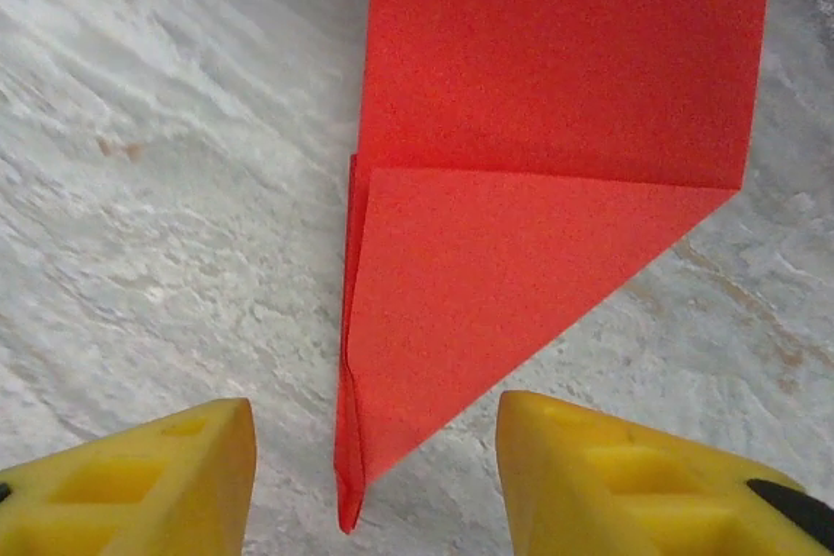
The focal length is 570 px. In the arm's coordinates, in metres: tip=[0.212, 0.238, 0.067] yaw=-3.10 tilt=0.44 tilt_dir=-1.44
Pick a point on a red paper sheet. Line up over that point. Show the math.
Red paper sheet: at (566, 13)
Going straight down, the gripper lands at: (384, 342)
Error right in the image ≈ 0.047 m
Error up in the image ≈ 0.082 m
Image right, in the arm's axes = (cos(yaw), sin(yaw)) = (cos(-3.10), sin(-3.10)) = (-0.999, -0.042)
Image up, in the arm's axes = (-sin(yaw), cos(yaw)) = (0.042, -0.999)
Move = error right × image right + error up × image up = 0.047 × (-0.999, -0.042) + 0.082 × (0.042, -0.999) = (-0.044, -0.084) m
New position = tip + move = (0.212, 0.238) + (-0.044, -0.084) = (0.168, 0.154) m
Distance to move = √((-0.044)² + (-0.084)²) = 0.095 m
Already lined up (within 0.02 m)? 0.095 ≥ 0.02, so no
